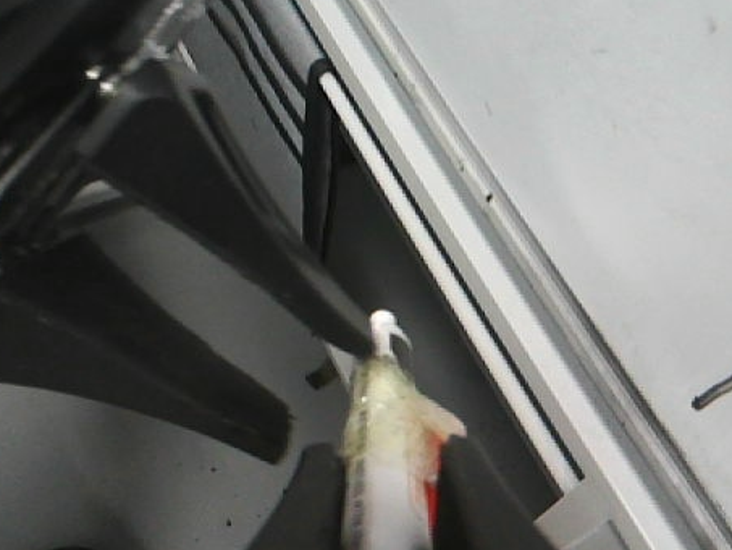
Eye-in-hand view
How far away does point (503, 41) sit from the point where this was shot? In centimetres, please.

29.0 cm

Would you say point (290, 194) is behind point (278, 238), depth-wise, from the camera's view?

yes

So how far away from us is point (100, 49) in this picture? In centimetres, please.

15.0 cm

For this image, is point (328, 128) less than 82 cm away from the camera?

yes

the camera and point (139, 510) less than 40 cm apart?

no

